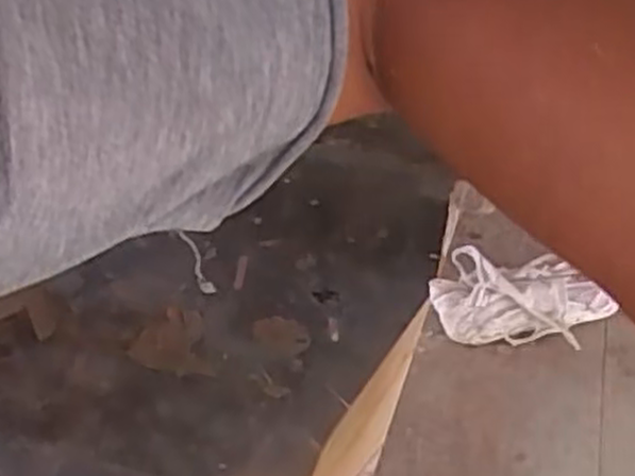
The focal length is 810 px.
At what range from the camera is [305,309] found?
2.128m

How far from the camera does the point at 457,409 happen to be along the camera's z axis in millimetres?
795

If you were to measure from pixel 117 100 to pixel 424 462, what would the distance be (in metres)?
0.604

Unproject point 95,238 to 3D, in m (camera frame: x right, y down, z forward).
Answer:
(-0.068, 0.000, 0.254)

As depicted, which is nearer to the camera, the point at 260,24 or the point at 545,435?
the point at 260,24

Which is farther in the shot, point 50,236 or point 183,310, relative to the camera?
point 183,310

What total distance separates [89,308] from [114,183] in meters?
1.952

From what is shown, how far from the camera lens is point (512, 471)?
2.437ft

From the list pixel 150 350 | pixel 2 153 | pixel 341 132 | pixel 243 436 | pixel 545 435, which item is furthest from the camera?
pixel 341 132

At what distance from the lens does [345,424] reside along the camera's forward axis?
1699mm

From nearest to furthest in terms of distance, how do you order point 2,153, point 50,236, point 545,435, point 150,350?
point 2,153 → point 50,236 → point 545,435 → point 150,350

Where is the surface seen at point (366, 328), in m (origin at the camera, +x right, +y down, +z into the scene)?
(0.128, 0.238, 2.129)

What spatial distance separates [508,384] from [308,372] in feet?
4.090

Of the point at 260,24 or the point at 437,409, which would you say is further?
the point at 437,409

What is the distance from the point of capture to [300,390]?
6.357 feet

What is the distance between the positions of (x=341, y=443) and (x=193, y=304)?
2.020 feet

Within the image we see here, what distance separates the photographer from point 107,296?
6.922ft

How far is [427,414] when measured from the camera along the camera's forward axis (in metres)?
0.786

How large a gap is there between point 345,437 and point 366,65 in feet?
4.949

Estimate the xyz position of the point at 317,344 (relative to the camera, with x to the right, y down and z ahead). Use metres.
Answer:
(0.000, 0.275, 2.095)

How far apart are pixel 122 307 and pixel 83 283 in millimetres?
127

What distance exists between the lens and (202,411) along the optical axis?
1846 mm

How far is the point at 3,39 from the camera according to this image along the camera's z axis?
0.188m
